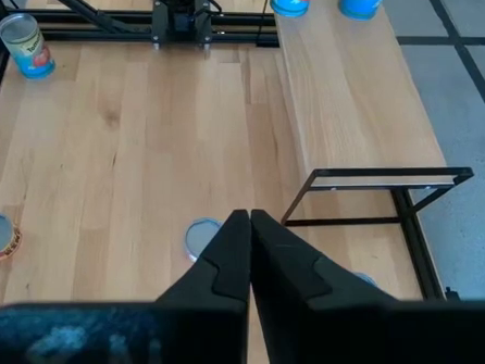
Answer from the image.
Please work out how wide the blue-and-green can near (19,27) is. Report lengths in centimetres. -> Around 6.3 centimeters, I'd say.
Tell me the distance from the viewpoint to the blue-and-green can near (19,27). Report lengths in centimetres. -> The camera is 62.1 centimeters from the blue-and-green can near (19,27).
